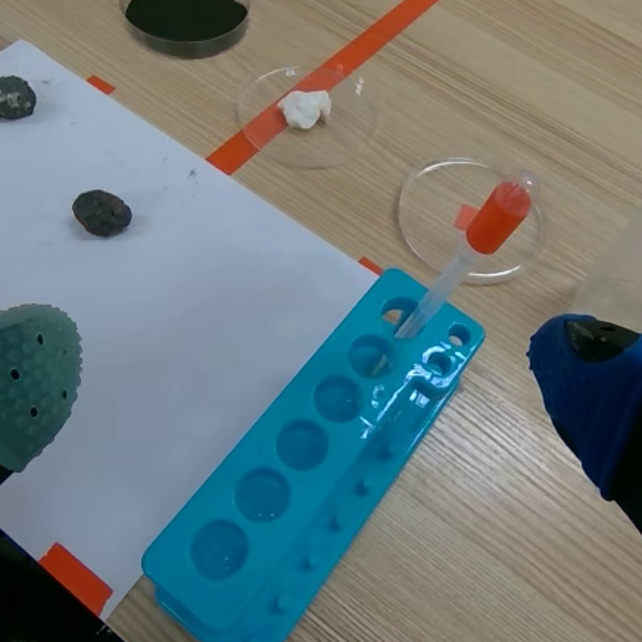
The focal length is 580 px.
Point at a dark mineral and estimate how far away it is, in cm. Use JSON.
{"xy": [105, 215], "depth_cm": 30.5}
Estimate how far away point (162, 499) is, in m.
0.259
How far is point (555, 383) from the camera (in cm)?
10.9
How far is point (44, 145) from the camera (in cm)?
33.8
